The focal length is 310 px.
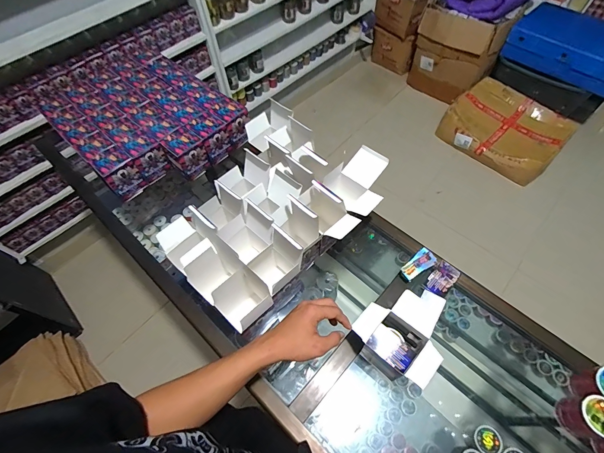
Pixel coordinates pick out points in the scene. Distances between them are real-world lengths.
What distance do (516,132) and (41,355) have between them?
2.679 m

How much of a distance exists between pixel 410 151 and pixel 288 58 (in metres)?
0.967

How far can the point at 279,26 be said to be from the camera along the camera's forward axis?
1.671 metres

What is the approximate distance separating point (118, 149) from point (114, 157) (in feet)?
0.080

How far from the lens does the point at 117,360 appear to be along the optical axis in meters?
1.475

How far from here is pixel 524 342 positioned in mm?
1046

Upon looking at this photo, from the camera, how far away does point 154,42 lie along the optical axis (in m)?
1.285

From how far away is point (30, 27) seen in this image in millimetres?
1081

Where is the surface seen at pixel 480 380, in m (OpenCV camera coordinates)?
(0.604, 0.519, 1.060)

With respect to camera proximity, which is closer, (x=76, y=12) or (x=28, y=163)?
(x=76, y=12)

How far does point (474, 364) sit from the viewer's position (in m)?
1.080

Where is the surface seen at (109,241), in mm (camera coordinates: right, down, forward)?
(-1096, 87, 1783)

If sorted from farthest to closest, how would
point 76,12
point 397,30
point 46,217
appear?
point 397,30 > point 46,217 > point 76,12

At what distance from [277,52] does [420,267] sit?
162.7 centimetres

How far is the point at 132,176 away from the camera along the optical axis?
29.07 inches

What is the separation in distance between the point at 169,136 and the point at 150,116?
9.9cm

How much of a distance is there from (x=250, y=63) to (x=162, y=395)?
1.686 metres

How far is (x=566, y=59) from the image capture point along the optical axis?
1.646m

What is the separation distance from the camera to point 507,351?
1.058 m

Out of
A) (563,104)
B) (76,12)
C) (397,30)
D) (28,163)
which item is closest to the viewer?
(76,12)

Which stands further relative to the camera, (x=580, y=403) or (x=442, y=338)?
(x=442, y=338)

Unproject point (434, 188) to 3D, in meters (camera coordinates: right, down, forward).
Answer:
(0.786, -0.226, 1.855)

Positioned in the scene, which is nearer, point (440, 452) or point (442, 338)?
point (440, 452)
